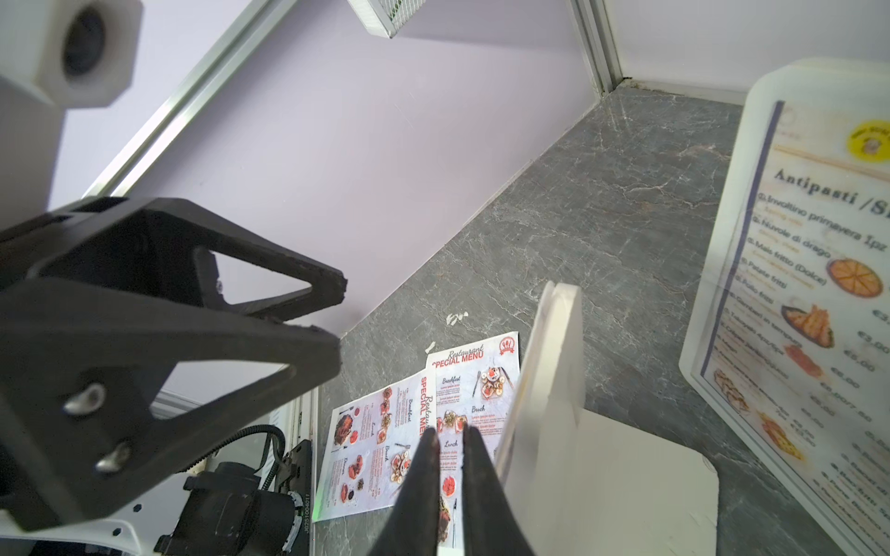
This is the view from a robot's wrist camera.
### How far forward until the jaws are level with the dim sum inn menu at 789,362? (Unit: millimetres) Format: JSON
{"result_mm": 59}

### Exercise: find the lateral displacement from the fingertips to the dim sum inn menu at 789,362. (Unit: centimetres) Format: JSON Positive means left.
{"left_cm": -17.0}

